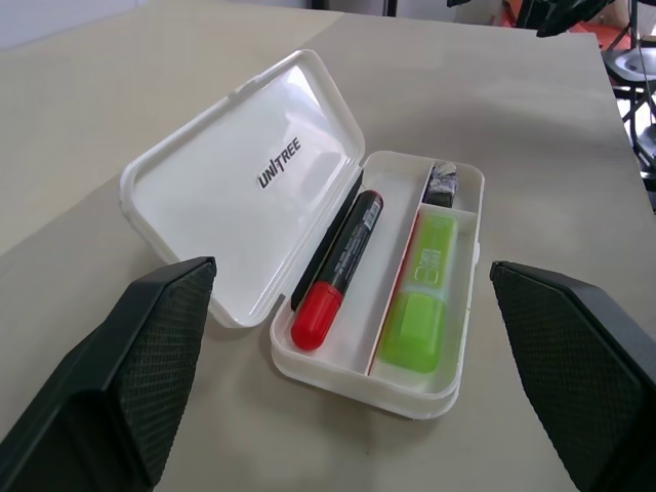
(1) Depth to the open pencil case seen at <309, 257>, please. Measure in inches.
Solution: 8.6 inches
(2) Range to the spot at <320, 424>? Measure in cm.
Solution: 16.1 centimeters
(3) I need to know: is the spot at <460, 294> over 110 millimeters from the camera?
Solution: yes
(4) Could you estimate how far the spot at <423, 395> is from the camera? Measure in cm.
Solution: 15.3 centimeters
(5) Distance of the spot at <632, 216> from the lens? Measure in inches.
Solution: 10.5 inches
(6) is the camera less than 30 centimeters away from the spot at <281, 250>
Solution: yes
